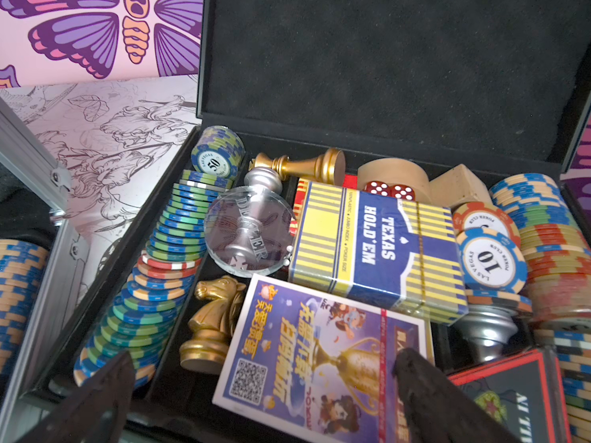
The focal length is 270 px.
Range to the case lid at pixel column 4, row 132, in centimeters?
14.2
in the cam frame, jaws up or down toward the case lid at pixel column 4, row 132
up
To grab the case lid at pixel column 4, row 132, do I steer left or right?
left
